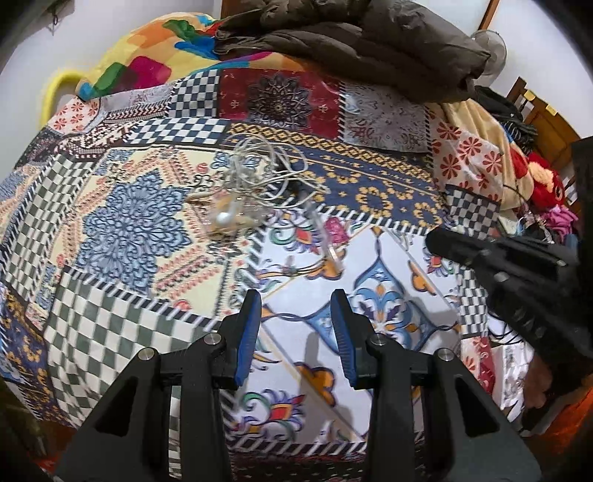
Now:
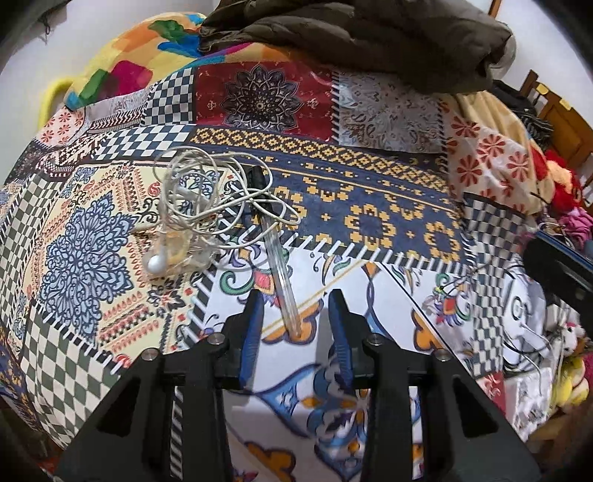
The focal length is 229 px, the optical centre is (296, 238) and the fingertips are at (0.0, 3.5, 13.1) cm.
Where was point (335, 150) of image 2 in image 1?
[345, 147]
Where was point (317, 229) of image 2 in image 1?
[338, 201]
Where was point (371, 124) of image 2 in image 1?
[370, 127]
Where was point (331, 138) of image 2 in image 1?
[337, 137]
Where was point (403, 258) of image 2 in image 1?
[399, 225]
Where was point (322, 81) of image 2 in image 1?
[331, 90]
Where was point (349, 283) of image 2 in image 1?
[363, 238]
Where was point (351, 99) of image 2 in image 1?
[355, 106]
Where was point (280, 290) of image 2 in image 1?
[316, 241]
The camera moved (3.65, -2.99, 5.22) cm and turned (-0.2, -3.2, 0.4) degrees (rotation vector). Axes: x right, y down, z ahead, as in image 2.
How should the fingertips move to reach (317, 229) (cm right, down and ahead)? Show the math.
Match in image 1: (338, 201)
Lens distortion: small
Without the rotation = (338, 201) rotated by (0.2, 3.2, -0.4) degrees = (351, 199)
Shift in x = 351 - 317 = 34 px
Pixels from centre = 351 - 296 = 55 px
Depth = (focal length · move right - pixels from centre · move ahead) / shift = (229 · 3.65 - 55 · 5.22) / 34 = (835.85 - 287.1) / 34 = 548.75 / 34 = 16.1 cm
Right of the camera = (x - centre x) · depth / focal length = (317 - 296) · 16.1 / 229 = 1.5 cm
Down from the camera = (y - centre y) · depth / focal length = (229 - 238) · 16.1 / 229 = -0.6 cm
Offset = (right, down, depth) - fingertips = (1.5, -0.6, 16.1) - (0.0, 3.5, 13.1) = (1.5, -4.1, 3.0) cm
Would closing now pinch that exact spot? no
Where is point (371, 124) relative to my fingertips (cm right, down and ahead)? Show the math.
Match in image 1: (370, 127)
Lens distortion: too large to triangulate
Estimated depth ≈ 25.0 cm
Right of the camera ≈ 9.4 cm
Down from the camera ≈ -14.4 cm
Offset = (right, down, depth) - fingertips = (9.4, -14.4, 25.0) - (0.0, 3.5, 13.1) = (9.4, -17.9, 11.9) cm
Would closing now pinch that exact spot? no
